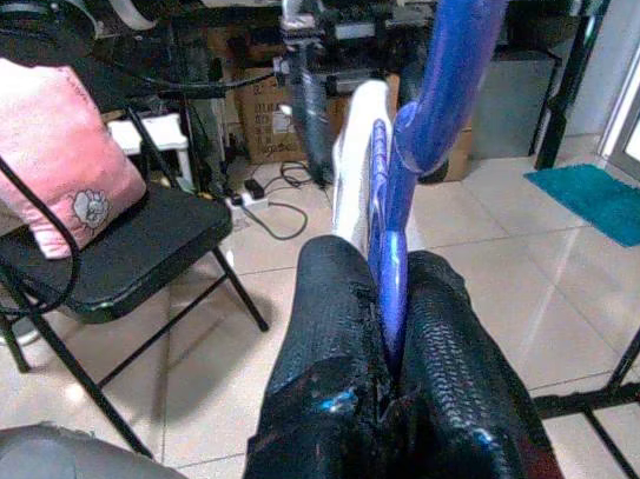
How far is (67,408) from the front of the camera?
3.496ft

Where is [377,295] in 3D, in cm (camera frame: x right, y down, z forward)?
(0.9, 0.9, 7.4)

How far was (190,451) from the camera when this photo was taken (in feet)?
3.188

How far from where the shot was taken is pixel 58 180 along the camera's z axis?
87.0 centimetres

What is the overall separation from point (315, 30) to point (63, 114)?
0.826 metres

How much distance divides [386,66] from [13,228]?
102.2cm

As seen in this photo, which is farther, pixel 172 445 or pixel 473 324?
pixel 172 445

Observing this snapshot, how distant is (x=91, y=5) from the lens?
0.921 feet

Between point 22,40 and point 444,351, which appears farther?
point 22,40

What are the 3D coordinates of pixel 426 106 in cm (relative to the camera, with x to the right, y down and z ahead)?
(1.4, -1.7, 5.9)

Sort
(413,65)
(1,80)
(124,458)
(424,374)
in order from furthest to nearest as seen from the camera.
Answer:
(1,80), (124,458), (413,65), (424,374)

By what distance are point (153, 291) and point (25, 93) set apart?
416mm

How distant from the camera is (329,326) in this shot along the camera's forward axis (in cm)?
6.5

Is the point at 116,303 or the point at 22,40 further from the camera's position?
the point at 116,303

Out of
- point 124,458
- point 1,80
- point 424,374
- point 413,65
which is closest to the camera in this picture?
point 424,374

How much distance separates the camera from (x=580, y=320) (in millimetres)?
1185

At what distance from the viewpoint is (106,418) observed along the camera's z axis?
1052 mm

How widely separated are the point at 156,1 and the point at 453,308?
284 millimetres

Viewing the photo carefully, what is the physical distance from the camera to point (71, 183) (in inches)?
34.85

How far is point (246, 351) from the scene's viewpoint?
1.146m

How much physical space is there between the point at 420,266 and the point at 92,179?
0.952 meters

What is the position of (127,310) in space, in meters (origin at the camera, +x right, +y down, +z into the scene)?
(-0.340, 0.125, 0.857)

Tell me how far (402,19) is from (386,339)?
18.2 centimetres
